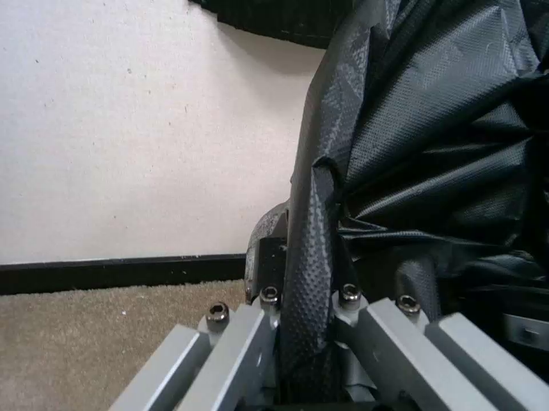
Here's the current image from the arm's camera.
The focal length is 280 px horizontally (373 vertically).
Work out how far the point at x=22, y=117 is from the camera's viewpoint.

I'd say 386 mm.

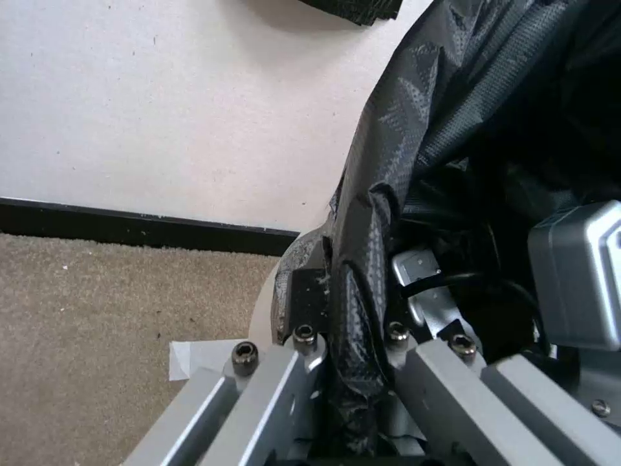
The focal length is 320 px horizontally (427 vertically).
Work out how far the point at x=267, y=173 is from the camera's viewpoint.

I'd say 530 mm.

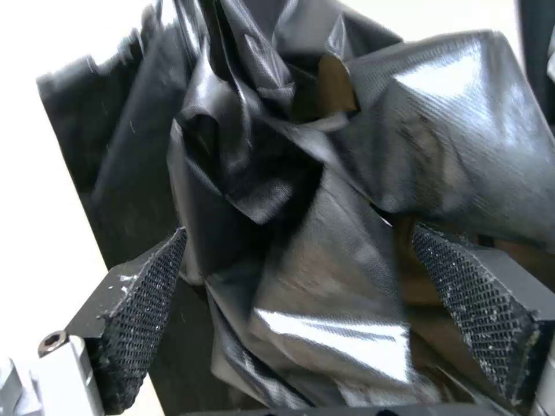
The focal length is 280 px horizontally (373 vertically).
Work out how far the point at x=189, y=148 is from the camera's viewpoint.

I'd say 133 mm.

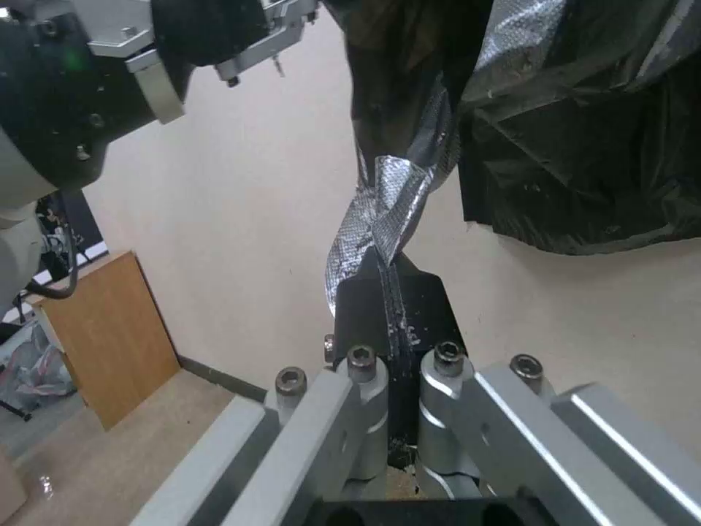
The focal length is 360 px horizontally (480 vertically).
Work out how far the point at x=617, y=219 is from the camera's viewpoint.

I'd say 317 mm.

